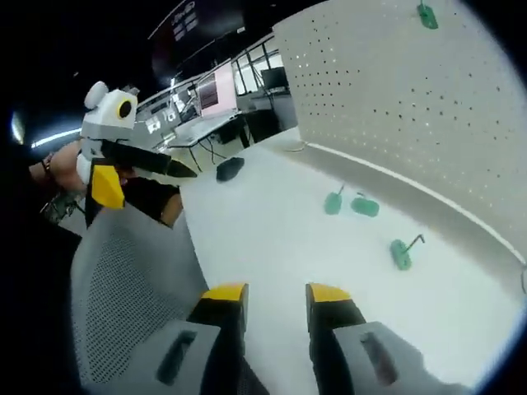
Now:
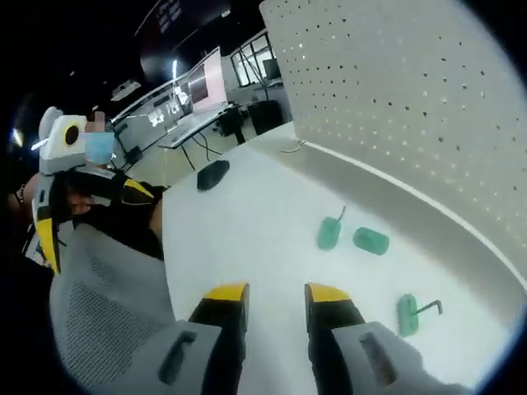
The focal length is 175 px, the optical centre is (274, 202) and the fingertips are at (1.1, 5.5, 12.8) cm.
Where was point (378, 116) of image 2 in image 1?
[372, 121]
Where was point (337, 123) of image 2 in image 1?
[335, 126]
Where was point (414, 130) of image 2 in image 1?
[404, 132]
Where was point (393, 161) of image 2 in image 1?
[386, 157]
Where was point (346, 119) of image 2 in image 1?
[344, 124]
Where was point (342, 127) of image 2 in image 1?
[341, 130]
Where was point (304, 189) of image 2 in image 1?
[311, 176]
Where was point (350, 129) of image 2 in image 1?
[348, 132]
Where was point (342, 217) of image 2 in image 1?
[341, 191]
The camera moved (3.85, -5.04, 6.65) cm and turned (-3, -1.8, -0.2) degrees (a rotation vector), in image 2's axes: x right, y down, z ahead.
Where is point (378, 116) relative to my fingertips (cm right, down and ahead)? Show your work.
In image 1: (372, 121)
Lens distortion: too large to triangulate
Depth by eye ≈ 19.4 cm
Right of the camera ≈ 14.8 cm
Down from the camera ≈ -12.2 cm
Offset = (right, down, depth) - fingertips = (14.8, -12.2, 19.4) - (1.1, 5.5, 12.8) = (13.7, -17.7, 6.6) cm
Between the fingers? no
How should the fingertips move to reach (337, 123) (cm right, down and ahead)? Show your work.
In image 1: (335, 126)
Lens distortion: too large to triangulate
Depth by eye ≈ 27.5 cm
Right of the camera ≈ 11.2 cm
Down from the camera ≈ -14.2 cm
Offset = (right, down, depth) - fingertips = (11.2, -14.2, 27.5) - (1.1, 5.5, 12.8) = (10.1, -19.7, 14.7) cm
Between the fingers? no
